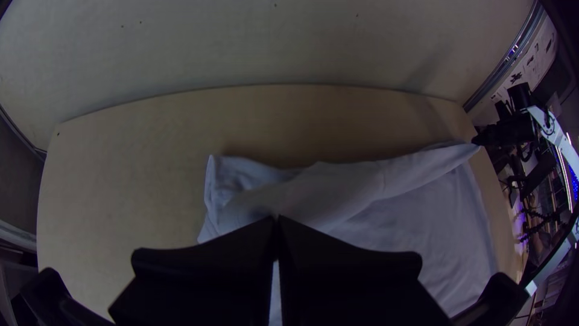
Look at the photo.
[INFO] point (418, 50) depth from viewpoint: 33.8 centimeters
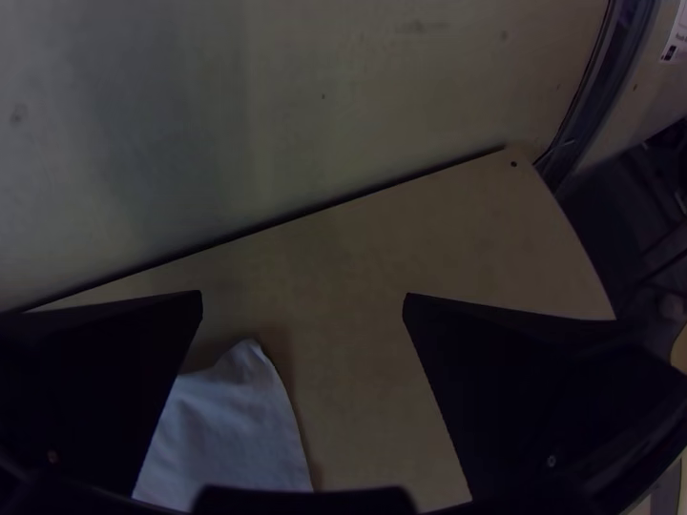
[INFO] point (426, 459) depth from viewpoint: 20.0 centimeters
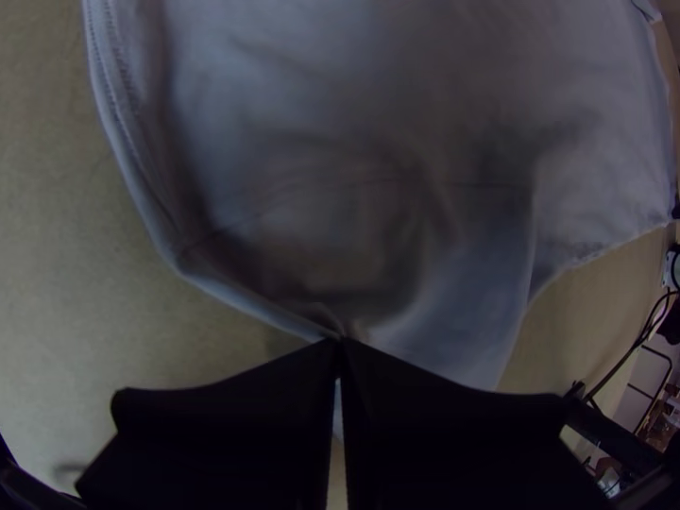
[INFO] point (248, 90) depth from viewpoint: 9.8 centimeters
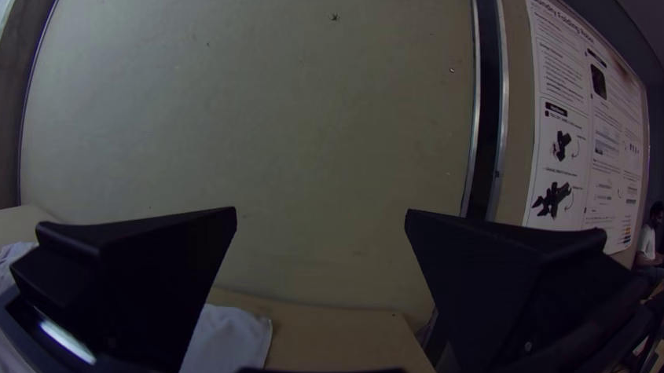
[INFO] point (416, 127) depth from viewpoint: 57.5 centimeters
